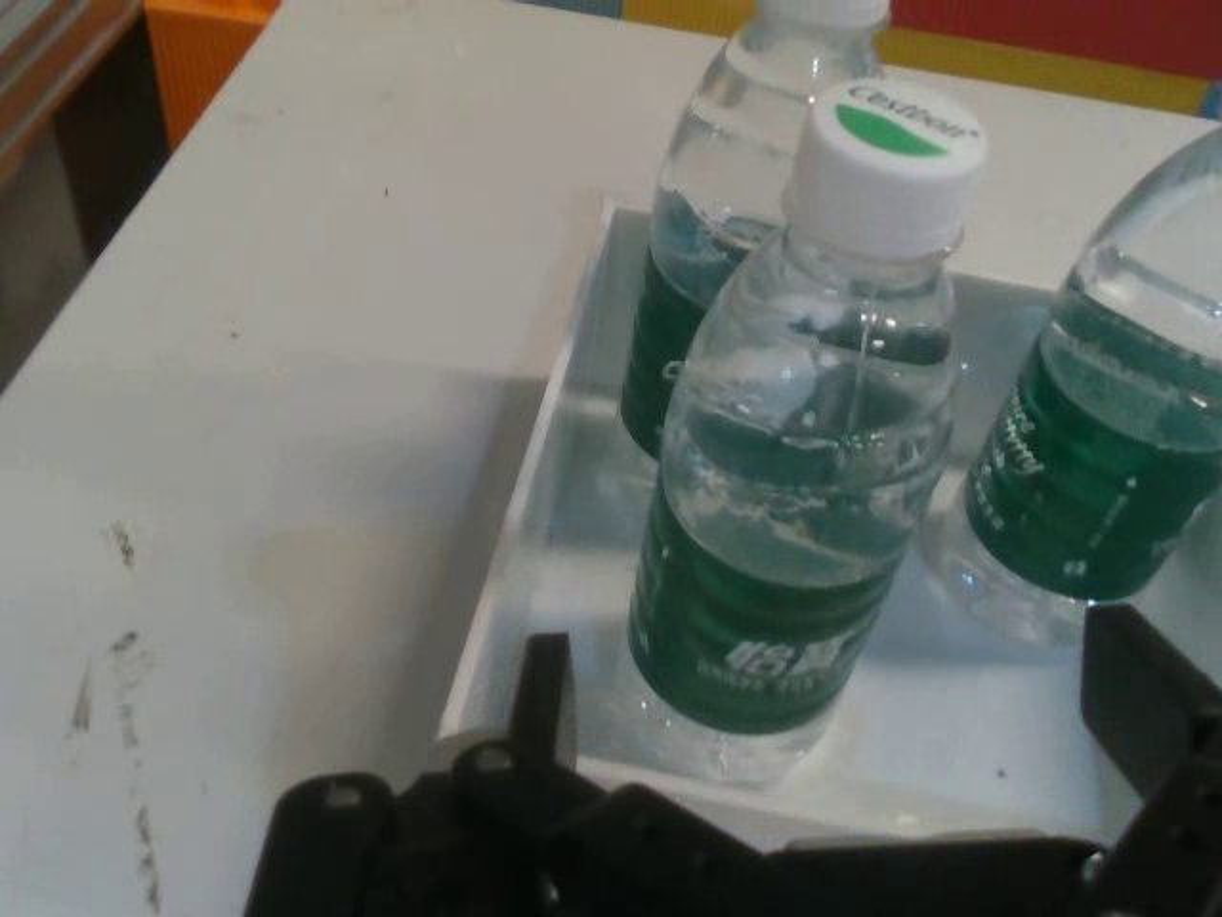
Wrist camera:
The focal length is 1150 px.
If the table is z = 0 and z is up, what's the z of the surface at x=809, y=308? It's 15.4 cm up.
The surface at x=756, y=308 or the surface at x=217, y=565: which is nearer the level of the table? The surface at x=217, y=565 is lower.
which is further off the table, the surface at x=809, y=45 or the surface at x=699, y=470 The surface at x=809, y=45 is higher.
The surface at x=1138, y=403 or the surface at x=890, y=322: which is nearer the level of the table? It's the surface at x=1138, y=403.
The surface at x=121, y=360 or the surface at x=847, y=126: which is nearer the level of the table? It's the surface at x=121, y=360.
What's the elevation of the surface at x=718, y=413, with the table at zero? Its height is 12.9 cm.
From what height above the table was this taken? It's 28.6 cm up.
